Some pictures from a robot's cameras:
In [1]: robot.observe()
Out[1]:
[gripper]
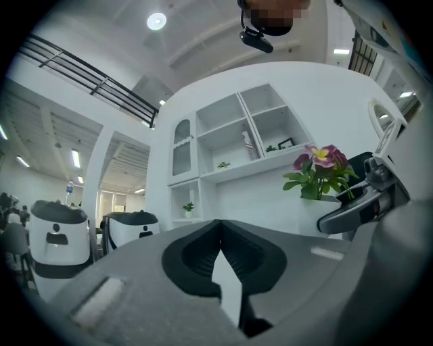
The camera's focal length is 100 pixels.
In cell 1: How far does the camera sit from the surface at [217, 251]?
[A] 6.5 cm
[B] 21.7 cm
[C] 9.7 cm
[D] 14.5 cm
C
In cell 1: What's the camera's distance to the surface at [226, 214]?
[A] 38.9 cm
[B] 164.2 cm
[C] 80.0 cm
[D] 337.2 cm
C
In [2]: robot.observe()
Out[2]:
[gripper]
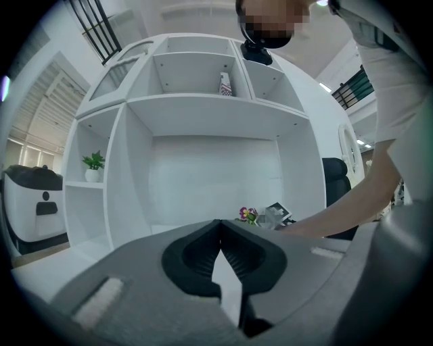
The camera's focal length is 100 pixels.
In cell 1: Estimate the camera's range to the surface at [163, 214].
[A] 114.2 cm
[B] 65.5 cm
A
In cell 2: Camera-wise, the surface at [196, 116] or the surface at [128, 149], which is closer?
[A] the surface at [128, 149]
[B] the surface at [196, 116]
A
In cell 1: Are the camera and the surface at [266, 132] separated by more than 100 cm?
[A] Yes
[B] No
B
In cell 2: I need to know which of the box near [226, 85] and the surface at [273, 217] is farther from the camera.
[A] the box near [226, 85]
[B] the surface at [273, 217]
A
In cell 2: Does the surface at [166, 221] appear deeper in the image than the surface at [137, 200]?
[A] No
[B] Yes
B
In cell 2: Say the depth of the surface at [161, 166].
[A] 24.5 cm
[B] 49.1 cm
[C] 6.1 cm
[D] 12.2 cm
B
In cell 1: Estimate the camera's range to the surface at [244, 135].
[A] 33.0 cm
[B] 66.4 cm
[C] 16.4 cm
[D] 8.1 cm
B
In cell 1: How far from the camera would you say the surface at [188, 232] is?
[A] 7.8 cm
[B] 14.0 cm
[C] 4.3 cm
A
